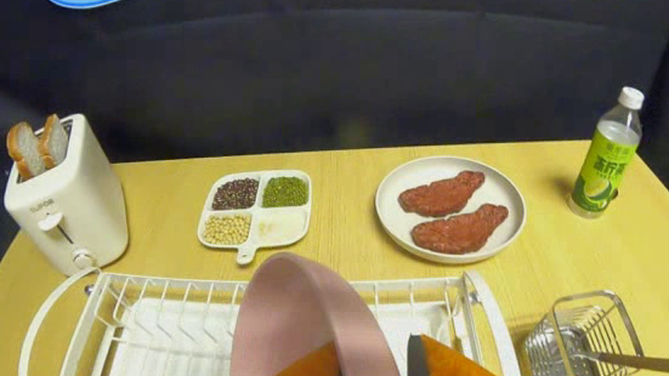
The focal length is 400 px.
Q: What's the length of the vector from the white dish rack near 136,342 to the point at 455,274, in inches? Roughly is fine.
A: ~15 inches.
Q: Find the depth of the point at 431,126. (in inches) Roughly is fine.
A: ~28 inches.
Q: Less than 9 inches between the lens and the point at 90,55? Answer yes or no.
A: No.
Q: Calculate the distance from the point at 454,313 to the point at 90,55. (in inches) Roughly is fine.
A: ~27 inches.
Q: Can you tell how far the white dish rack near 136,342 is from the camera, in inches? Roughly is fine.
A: ~15 inches.
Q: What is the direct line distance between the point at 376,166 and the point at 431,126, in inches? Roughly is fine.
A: ~7 inches.
